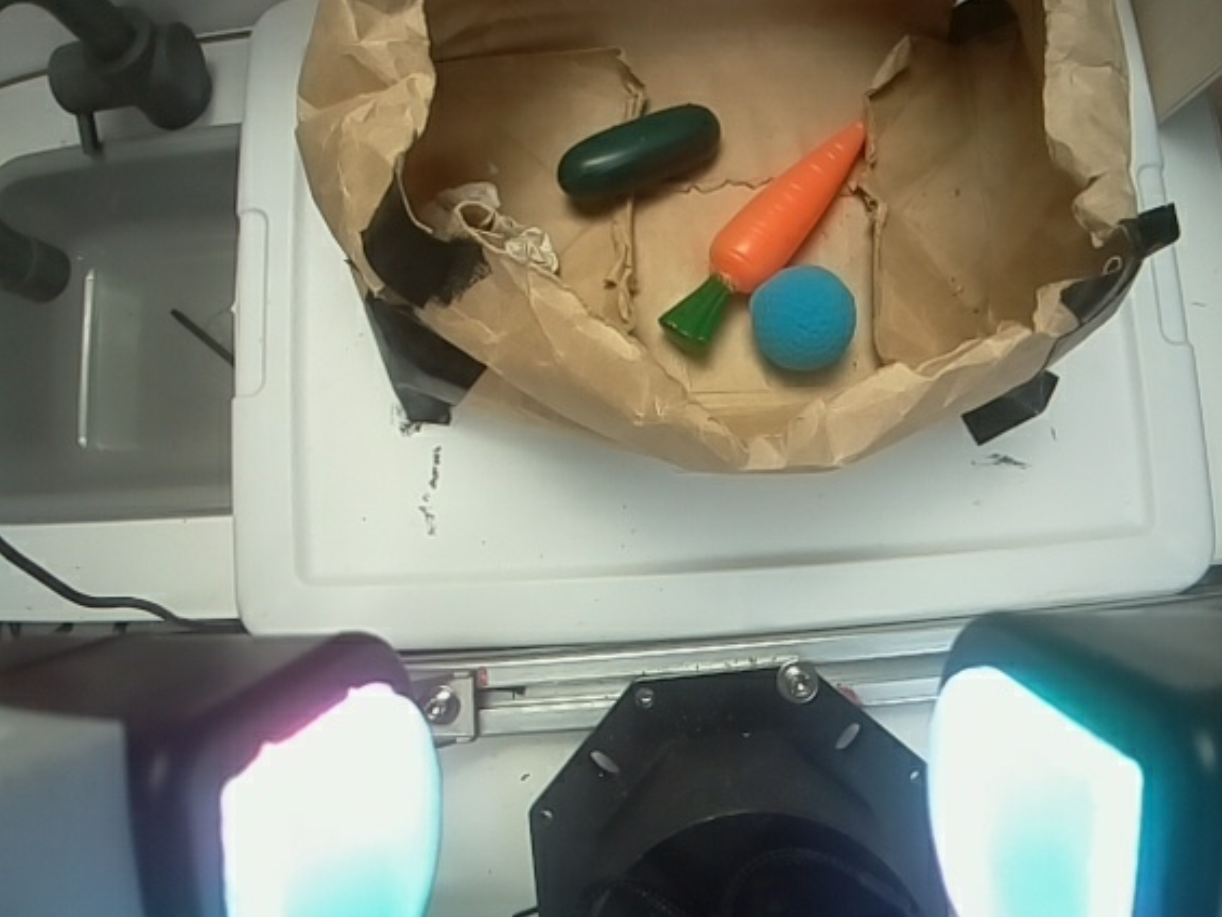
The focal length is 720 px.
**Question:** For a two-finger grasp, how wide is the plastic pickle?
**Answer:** 0.028 meters

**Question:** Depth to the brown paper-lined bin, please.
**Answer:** 0.197 meters

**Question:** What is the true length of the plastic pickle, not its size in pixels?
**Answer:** 0.072 meters

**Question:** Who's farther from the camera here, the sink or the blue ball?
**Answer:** the sink

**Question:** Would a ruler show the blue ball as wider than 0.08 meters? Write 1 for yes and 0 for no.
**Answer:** 0

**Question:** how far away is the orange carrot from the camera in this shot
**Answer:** 0.284 meters

